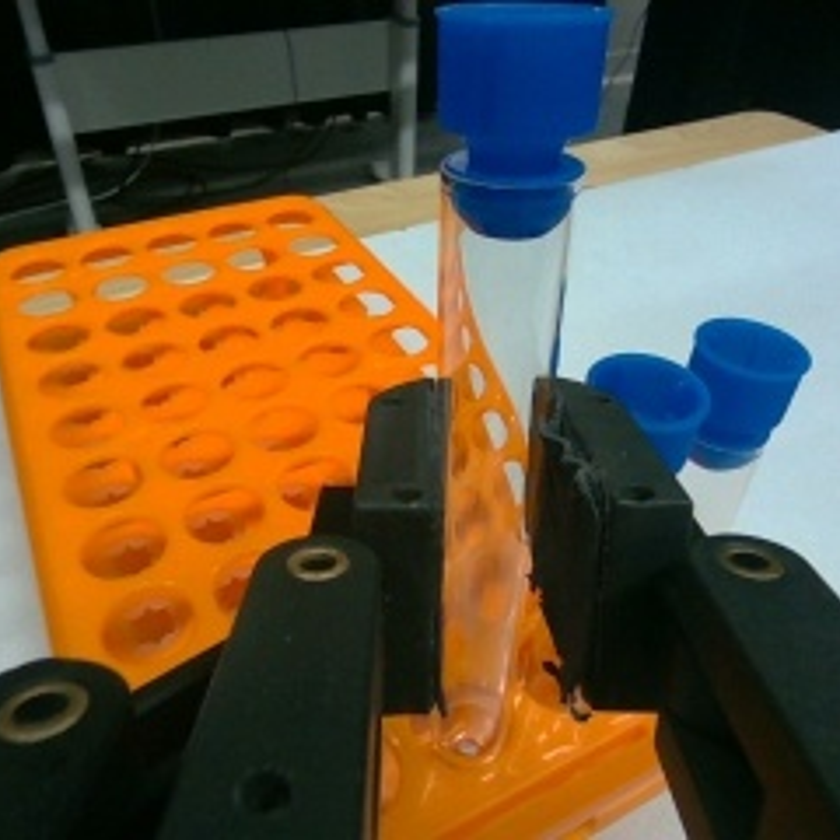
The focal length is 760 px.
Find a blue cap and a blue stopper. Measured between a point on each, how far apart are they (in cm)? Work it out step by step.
Blue cap: pixel (659, 393), depth ~ 10.0 cm
Blue stopper: pixel (523, 50), depth ~ 5.7 cm
Offset in the image plane ~ 3.4 cm
Depth offset = 10.0 - 5.7 = 4.3 cm
Straight-line distance = sqrt(offset in the image plane**2 + depth offset**2) = sqrt(3.4**2 + 4.3**2) = 5.5 cm
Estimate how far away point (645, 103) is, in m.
1.444
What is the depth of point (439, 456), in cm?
8.0
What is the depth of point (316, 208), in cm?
29.7
